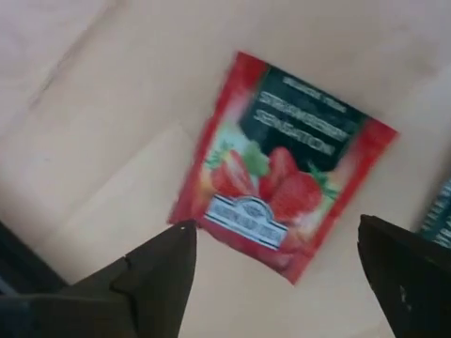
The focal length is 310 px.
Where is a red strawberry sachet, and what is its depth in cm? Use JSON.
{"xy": [291, 146], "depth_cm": 11.2}
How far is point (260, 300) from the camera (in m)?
0.144
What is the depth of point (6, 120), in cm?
12.7
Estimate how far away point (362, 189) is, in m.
0.116
